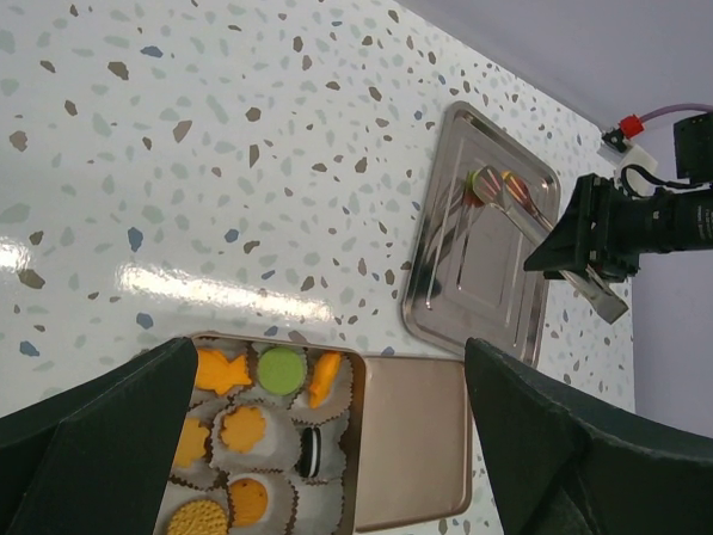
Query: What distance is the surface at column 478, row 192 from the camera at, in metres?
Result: Looks like 0.646 metres.
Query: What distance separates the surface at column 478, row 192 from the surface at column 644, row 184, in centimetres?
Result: ~20.9 centimetres
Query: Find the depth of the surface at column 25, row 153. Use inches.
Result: Maybe 14.7 inches.
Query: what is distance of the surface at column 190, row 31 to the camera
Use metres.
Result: Somewhere near 0.465 metres.
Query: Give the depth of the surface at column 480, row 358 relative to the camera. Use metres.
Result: Roughly 0.131 metres from the viewpoint.
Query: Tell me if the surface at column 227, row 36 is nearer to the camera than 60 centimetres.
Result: Yep
